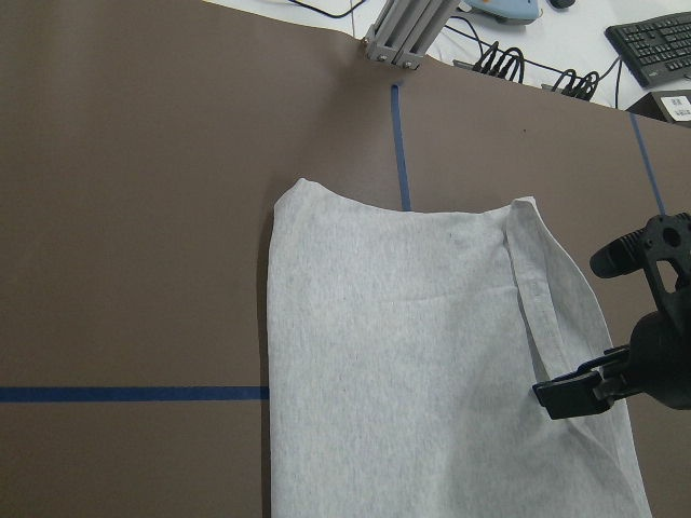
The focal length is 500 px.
- the camera and point (316, 64) less than 0.22 m apart?
A. Yes B. No
- B
- I'd like the distance from the camera to point (160, 432).
A. 1.699 m B. 0.359 m C. 0.781 m
- B
- Camera-to-point (221, 294) range?
A. 0.232 m B. 0.414 m
- B
- Guess how far point (340, 400) is from the lens.
A. 0.413 m B. 0.263 m
- A
- Please report the distance between the lens and point (524, 492).
A. 0.440 m B. 0.219 m
- A
- Compute the depth of point (251, 80) in camera coordinates.
A. 0.509 m B. 0.250 m C. 2.107 m D. 1.036 m
- A
- Point (553, 485) is less than 0.7 m from camera, true?
A. Yes B. No
- A
